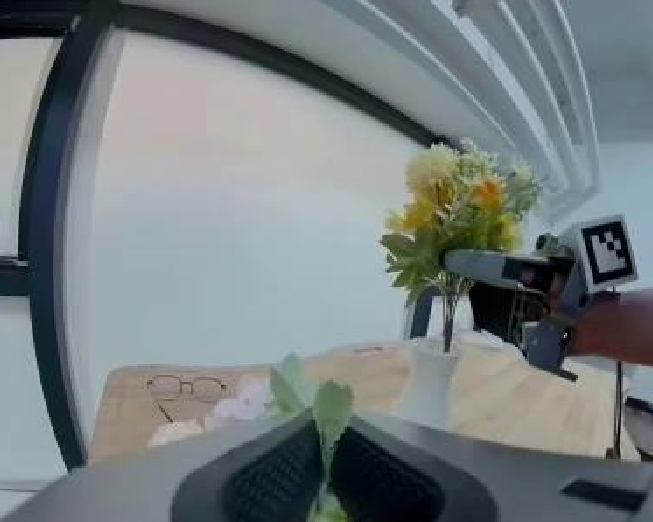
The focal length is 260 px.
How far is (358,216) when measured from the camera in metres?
1.228

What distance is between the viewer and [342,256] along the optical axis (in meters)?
1.196

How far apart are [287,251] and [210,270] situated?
12.14 inches

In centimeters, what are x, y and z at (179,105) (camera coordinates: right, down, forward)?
(-48.7, -52.9, 75.2)

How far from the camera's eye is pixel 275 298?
1028mm

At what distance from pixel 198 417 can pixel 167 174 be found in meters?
0.740

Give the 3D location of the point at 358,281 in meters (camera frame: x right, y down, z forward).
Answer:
(0.153, 0.097, 1.269)

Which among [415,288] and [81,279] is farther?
[81,279]

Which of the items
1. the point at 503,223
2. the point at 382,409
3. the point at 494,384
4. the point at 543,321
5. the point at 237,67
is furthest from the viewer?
the point at 237,67

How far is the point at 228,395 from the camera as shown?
0.453 meters

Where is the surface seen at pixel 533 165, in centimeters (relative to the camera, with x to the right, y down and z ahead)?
(180.4, -85.5, 193.2)

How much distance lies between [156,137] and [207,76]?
291 millimetres

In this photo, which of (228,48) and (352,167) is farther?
(352,167)

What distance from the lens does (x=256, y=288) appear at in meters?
0.976

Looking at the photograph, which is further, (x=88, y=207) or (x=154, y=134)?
(x=154, y=134)

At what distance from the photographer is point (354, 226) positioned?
1.223 meters

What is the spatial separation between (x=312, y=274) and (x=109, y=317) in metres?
0.778

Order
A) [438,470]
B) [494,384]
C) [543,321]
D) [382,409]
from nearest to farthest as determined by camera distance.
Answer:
[438,470], [543,321], [382,409], [494,384]

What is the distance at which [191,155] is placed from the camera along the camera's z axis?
2.621ft

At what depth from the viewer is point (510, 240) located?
0.812 ft

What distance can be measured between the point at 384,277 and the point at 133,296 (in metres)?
1.128

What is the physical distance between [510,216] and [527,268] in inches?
2.31

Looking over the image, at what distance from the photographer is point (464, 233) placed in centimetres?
24.6
